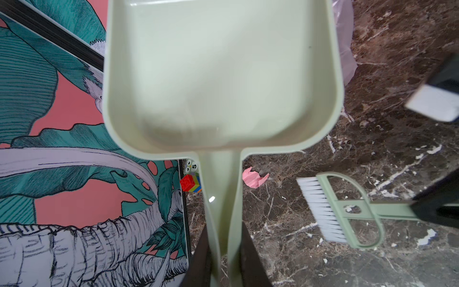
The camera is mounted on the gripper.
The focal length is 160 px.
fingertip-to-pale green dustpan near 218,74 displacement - left: 0.00 m, up: 0.08 m and forward: 0.05 m
